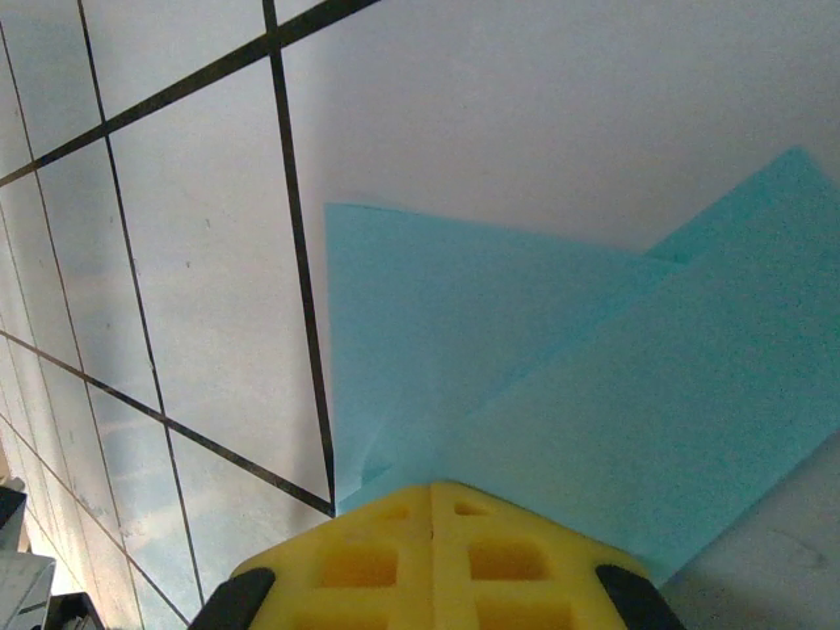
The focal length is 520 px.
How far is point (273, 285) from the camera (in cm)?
11.6
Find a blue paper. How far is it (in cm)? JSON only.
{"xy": [639, 439], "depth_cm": 6.5}
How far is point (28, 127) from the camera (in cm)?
22.4
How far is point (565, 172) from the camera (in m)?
0.064
